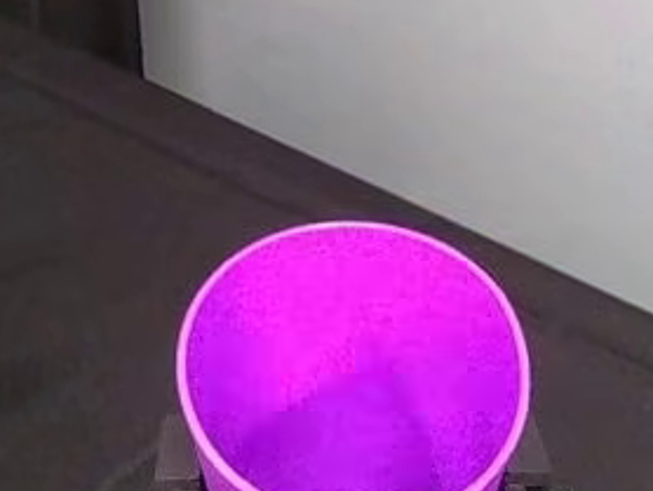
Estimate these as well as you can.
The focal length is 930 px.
Now find how far pixel column 221, row 254 is from pixel column 149, row 304. In inches, please.
=> 1.8 inches.
How far from the camera would you say pixel column 109, row 351 is? In inches, please.
=> 15.1 inches.
Please tell me whether pixel column 245, row 445 or pixel column 95, row 102 is farther from the camera.
=> Pixel column 95, row 102.
